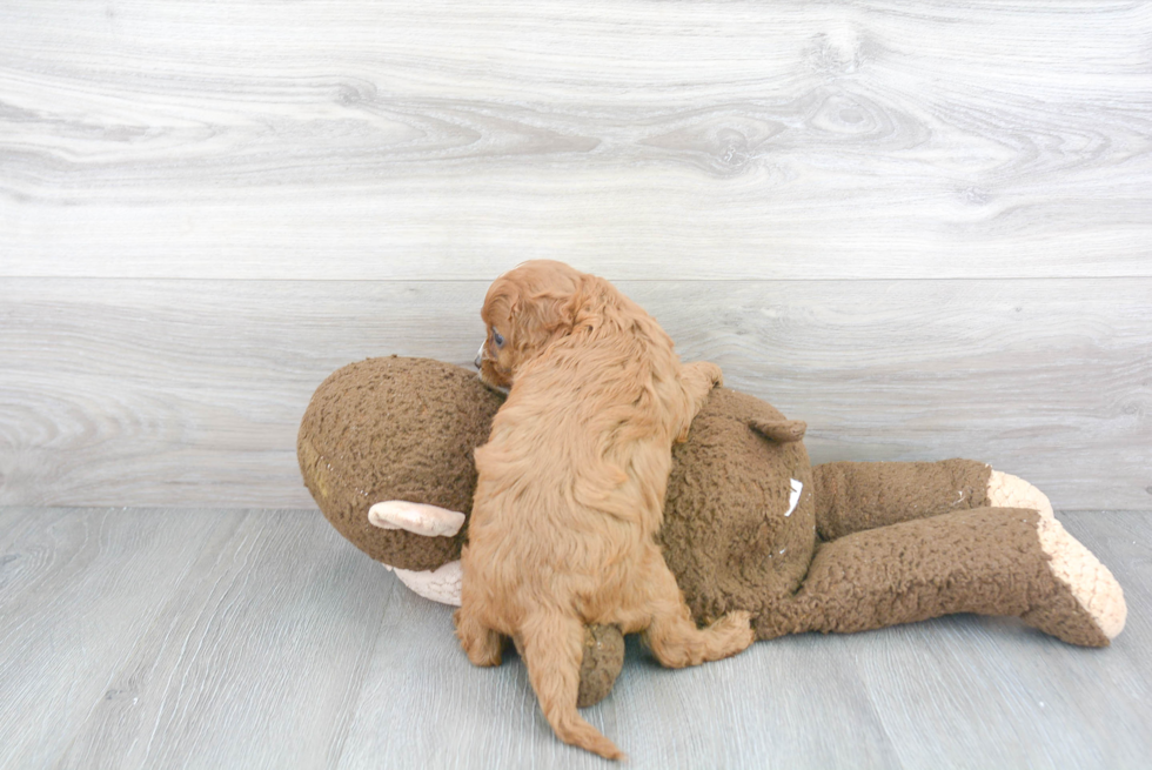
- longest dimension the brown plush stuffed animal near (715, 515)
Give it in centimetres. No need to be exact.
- Approximately 57 cm.
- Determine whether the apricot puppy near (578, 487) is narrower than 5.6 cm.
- No.
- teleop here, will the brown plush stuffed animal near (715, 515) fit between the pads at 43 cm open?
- Yes.
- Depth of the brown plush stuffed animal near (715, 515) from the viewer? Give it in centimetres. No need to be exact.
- Approximately 67 cm.
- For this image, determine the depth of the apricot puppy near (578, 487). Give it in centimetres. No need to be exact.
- Approximately 60 cm.
